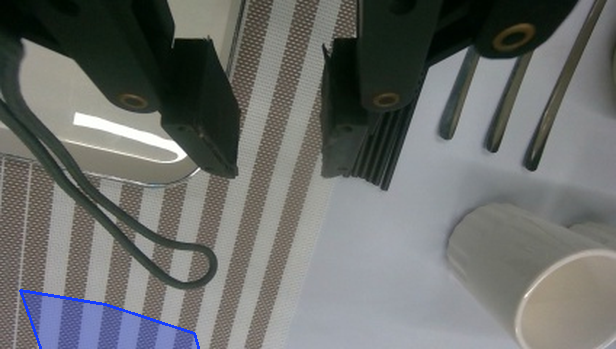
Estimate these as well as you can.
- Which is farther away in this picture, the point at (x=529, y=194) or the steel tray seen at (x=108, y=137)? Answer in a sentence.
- For the point at (x=529, y=194) versus the steel tray seen at (x=108, y=137), the deeper object is the point at (x=529, y=194).
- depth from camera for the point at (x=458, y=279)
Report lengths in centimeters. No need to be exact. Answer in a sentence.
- Relative to the camera, the point at (x=458, y=279) sits at a depth of 20 cm.
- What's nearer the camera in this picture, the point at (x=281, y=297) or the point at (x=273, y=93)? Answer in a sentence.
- Between the point at (x=281, y=297) and the point at (x=273, y=93), the one that comes first in depth is the point at (x=273, y=93).
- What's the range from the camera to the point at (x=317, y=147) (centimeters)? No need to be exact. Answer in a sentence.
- From the viewpoint of this photo, the point at (x=317, y=147) is 18 cm away.
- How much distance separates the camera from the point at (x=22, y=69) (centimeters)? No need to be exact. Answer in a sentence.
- From the viewpoint of this photo, the point at (x=22, y=69) is 15 cm away.
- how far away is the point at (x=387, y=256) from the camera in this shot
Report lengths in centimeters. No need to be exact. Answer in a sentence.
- The z-distance from the camera to the point at (x=387, y=256) is 21 cm.
